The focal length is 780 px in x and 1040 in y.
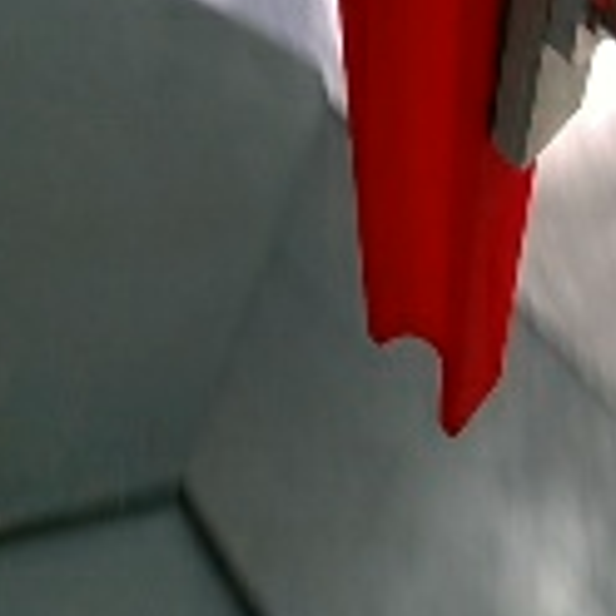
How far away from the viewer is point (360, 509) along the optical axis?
40.8 cm

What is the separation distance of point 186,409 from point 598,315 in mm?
275

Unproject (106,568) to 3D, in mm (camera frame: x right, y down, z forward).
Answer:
(-88, 85, 367)

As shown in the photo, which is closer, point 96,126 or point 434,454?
point 96,126

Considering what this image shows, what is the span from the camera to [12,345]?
34.2 centimetres

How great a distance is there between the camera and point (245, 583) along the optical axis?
1.296 ft

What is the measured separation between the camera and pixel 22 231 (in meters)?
0.346

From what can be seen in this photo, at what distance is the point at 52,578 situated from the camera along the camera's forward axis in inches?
13.68

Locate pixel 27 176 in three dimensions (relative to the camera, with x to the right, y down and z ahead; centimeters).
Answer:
(-12.1, -4.4, 34.9)

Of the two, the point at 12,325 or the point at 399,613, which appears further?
the point at 399,613

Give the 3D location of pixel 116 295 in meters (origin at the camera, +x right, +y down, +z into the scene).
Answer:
(-0.091, -0.005, 0.387)

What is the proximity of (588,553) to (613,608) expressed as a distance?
0.022 metres

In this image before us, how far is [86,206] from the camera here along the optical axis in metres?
0.373

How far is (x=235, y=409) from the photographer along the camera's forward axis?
0.437 metres

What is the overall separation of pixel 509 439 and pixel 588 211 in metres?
0.154

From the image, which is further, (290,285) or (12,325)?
(290,285)

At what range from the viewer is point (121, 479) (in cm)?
38.9

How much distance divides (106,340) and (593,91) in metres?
0.333

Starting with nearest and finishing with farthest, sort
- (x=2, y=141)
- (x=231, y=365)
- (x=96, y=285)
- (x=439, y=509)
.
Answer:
(x=2, y=141) < (x=96, y=285) < (x=439, y=509) < (x=231, y=365)

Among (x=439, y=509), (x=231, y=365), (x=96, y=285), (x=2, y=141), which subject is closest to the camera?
(x=2, y=141)

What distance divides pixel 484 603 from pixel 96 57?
0.272m

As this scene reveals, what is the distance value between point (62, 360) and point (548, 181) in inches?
12.72

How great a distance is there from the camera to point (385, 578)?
15.42 inches
